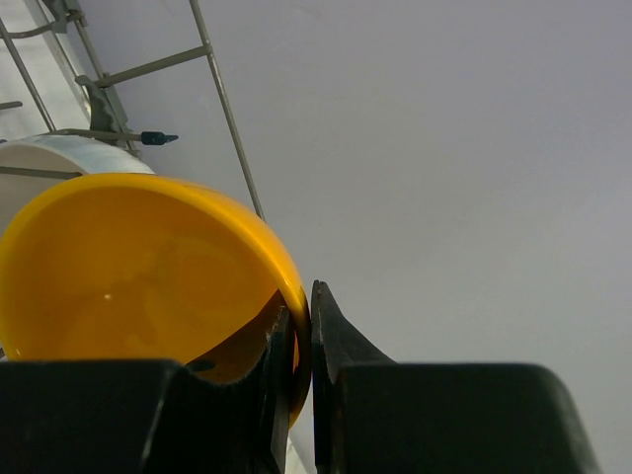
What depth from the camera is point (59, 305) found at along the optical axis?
149mm

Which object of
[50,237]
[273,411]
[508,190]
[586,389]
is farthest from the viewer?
[586,389]

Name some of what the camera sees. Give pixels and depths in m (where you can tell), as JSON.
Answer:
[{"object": "white bowl", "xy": [69, 152], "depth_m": 0.172}, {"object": "dish rack", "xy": [225, 104]}, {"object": "yellow bowl", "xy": [129, 277], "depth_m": 0.167}]

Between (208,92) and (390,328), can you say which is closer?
(208,92)

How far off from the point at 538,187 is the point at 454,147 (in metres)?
0.080

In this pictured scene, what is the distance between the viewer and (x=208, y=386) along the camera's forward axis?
0.042 metres

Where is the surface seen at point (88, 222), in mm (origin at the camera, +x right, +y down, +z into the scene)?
(-82, -6, 139)

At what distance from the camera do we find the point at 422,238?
379 mm

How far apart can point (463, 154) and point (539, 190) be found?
7.2 cm

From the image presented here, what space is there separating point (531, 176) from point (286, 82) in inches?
8.79

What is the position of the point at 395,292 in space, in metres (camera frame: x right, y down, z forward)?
(0.082, 0.056, 0.415)

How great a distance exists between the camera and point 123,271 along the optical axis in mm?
164

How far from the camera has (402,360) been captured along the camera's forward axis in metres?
0.457

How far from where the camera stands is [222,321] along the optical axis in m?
0.178

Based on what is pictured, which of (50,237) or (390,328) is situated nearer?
(50,237)

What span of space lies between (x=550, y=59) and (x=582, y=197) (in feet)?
0.385

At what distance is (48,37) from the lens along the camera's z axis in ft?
1.007

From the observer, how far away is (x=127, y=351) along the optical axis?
6.55 inches
